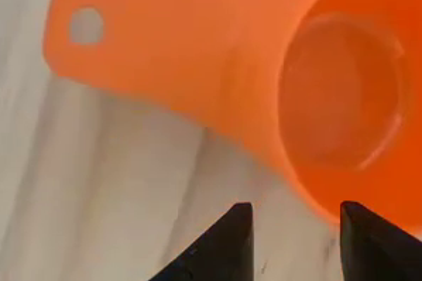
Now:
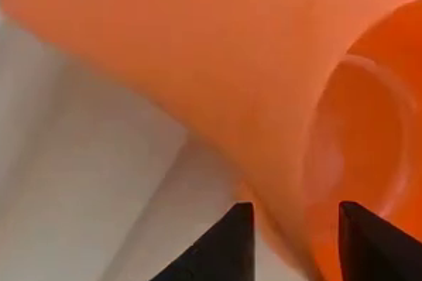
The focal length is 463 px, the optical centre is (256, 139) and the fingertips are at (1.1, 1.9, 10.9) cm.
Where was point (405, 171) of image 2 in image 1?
[402, 104]
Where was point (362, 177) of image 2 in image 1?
[362, 118]
